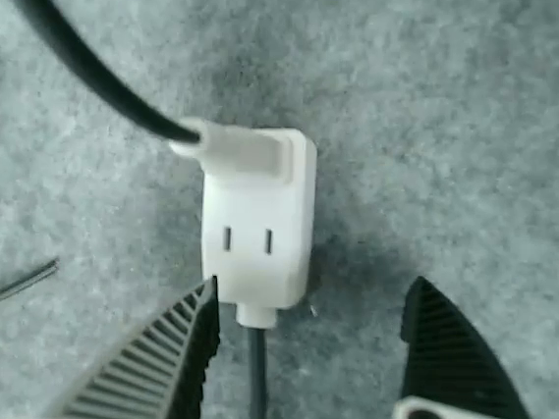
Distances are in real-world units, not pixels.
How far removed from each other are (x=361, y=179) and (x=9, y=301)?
145 millimetres

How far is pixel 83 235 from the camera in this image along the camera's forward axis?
16.2 cm

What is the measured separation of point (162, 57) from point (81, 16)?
3.9 centimetres

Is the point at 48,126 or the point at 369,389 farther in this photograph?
the point at 48,126

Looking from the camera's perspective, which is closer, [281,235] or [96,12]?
[281,235]

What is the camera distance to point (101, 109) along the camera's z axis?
16.0 centimetres

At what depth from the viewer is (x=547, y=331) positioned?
0.389 feet

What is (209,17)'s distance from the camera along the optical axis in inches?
5.80

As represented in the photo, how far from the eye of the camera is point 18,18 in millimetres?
172

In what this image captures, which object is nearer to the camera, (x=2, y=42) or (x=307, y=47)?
(x=307, y=47)

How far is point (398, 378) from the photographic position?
13.0cm

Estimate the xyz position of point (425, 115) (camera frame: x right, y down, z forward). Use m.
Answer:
(0.041, -0.027, 0.127)

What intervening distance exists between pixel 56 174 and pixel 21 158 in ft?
0.061

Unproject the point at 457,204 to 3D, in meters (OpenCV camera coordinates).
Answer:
(0.049, -0.001, 0.125)

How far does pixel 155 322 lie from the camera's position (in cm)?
9.8

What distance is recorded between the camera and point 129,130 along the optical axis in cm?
15.6

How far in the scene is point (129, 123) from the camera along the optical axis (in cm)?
15.6

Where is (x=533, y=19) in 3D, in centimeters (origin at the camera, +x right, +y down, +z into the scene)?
(6.6, -5.0, 11.8)

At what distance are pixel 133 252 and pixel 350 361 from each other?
0.271 feet

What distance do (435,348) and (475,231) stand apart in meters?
0.045

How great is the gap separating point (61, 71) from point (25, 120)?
0.081 ft
